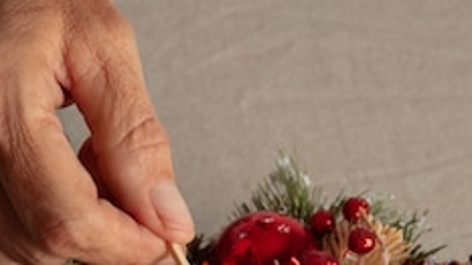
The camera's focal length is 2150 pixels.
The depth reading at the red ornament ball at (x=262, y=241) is 85.2 centimeters.
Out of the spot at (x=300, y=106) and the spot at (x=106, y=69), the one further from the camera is the spot at (x=300, y=106).
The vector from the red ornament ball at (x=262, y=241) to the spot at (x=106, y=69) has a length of 10.1 centimeters.
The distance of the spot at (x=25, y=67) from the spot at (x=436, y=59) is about 33.5 centimeters.
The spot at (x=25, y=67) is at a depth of 79.4 centimeters.
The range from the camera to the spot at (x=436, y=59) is 106.8 centimeters.
